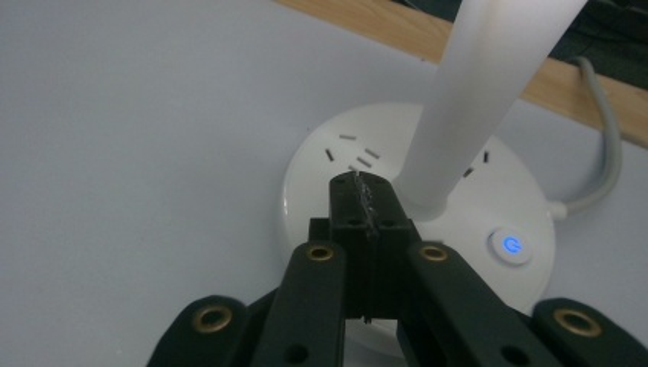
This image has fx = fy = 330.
The scene depth at the glowing blue power button near (508,245) is thirteen centimetres.
The camera is separated from the white stem near (489,84) by eight centimetres.
Seen from the camera, the surface at (95,283) lies at a depth of fourteen centimetres.
Of the surface at (252,130) and the surface at (220,60), the one in front from the camera's view is the surface at (252,130).
Seen from the camera, the surface at (156,298) lies at a depth of fourteen centimetres.
